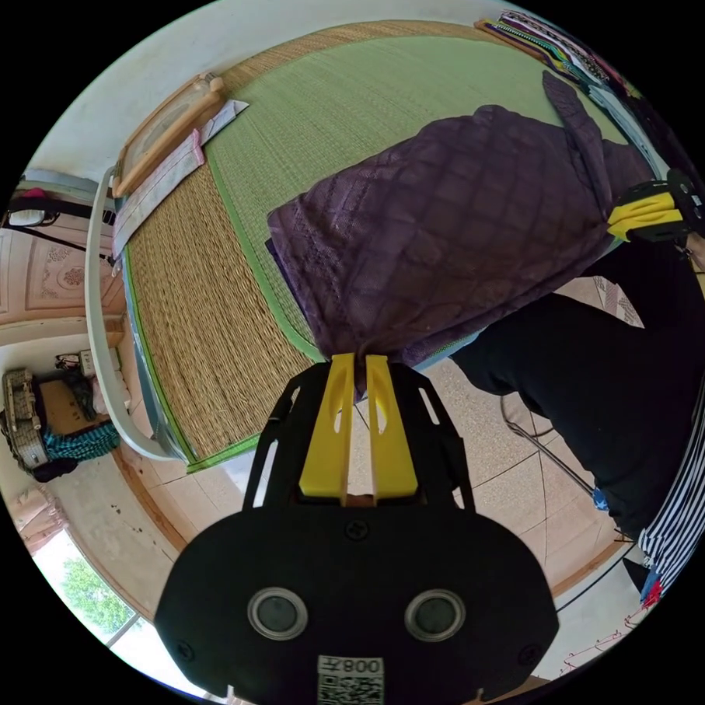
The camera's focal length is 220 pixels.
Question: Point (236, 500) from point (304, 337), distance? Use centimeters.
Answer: Around 159.4 centimeters, point to point.

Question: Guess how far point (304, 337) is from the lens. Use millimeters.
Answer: 305 millimeters.

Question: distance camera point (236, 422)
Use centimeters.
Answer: 33.4 centimeters, roughly.

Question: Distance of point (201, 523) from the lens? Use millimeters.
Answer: About 1276 millimeters.

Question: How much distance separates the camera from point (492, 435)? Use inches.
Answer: Roughly 38.9 inches.

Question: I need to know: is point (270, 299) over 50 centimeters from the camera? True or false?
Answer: False.

